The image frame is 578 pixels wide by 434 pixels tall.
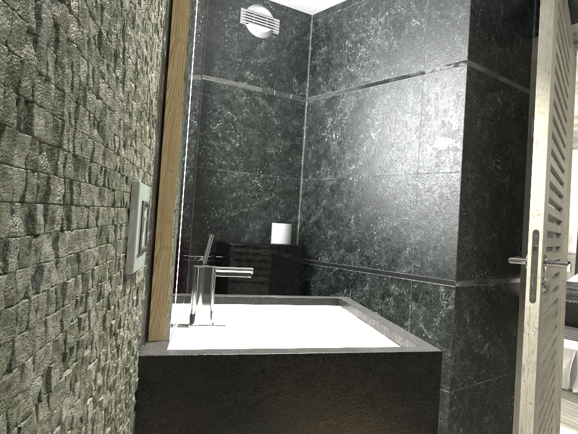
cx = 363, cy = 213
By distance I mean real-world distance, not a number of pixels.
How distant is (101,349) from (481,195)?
7.45ft

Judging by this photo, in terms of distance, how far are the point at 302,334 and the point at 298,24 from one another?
2.43 metres

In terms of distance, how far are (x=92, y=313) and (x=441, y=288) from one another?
216cm

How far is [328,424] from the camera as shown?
1010mm

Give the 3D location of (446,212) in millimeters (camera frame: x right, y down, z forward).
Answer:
(429, -3, 2542)

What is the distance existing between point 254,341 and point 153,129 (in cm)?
102

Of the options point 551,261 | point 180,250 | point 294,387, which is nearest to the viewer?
point 294,387

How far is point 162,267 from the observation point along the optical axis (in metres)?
1.03

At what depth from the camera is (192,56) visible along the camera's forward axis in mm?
1141

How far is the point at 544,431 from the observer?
2.19m

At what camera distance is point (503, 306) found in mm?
2793

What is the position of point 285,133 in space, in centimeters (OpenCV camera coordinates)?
(-53, -55, 339)

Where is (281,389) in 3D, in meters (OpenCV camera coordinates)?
(-0.16, 0.35, 0.98)

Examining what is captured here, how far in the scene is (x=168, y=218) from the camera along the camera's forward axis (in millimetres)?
1033

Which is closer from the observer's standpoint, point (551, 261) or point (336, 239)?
point (551, 261)

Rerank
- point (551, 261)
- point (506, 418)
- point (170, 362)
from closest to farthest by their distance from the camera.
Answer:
point (170, 362), point (551, 261), point (506, 418)

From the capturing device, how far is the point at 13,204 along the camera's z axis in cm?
29

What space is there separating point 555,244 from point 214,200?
2018mm

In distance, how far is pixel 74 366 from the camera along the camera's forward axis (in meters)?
0.44

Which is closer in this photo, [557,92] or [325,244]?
[557,92]

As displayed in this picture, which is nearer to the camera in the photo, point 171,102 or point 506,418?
point 171,102

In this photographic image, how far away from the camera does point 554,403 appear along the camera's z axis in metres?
2.57

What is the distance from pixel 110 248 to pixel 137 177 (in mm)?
174
